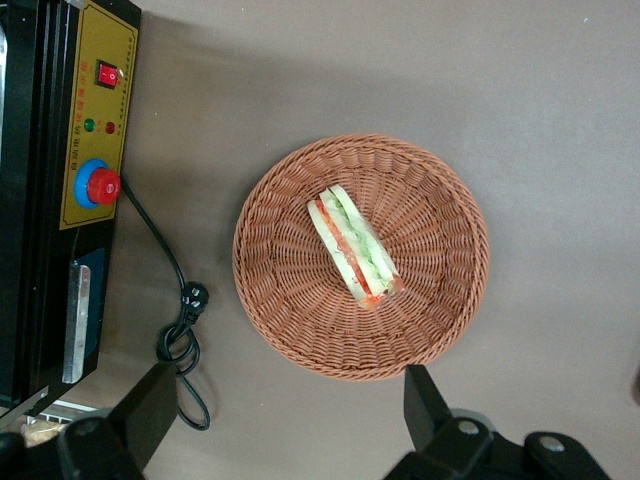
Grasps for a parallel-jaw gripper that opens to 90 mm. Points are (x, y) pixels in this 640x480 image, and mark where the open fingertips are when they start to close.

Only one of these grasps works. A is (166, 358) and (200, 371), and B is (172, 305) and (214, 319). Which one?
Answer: B

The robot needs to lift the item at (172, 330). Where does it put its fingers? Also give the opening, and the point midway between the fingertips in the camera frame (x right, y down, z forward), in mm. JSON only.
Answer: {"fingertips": [[176, 314], [203, 322]], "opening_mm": 40, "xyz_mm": [-183, 101, 533]}

